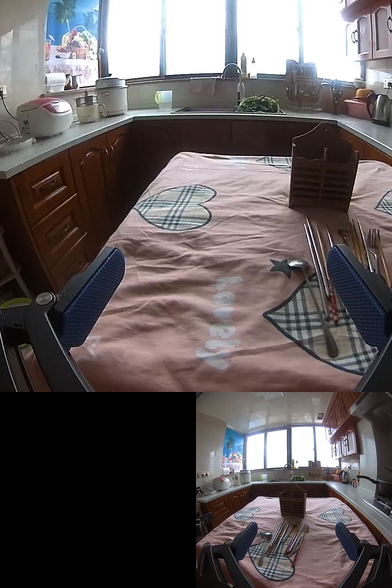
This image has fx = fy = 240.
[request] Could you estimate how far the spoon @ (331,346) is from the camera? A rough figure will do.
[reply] 8 in
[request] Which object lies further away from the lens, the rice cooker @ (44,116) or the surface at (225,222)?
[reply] The rice cooker @ (44,116)
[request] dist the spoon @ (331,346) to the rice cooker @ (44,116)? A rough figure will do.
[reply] 55 in
